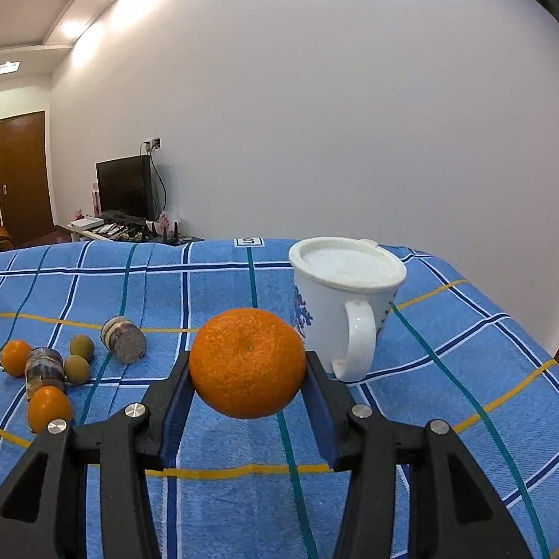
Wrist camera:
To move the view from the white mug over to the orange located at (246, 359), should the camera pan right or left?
left
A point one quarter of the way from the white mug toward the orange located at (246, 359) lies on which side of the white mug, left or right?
left
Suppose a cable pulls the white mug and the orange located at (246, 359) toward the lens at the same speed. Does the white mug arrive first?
no
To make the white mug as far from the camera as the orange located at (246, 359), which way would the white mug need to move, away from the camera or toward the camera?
toward the camera
